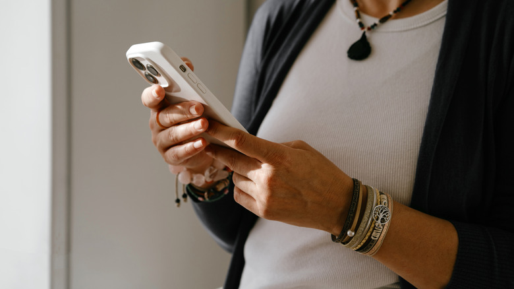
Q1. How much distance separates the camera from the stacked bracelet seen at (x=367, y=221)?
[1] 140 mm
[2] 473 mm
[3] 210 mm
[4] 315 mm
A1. 2

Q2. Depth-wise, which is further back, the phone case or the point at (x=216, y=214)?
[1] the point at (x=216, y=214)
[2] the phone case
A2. 1

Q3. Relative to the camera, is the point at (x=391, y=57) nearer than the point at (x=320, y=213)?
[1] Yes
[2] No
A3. 2

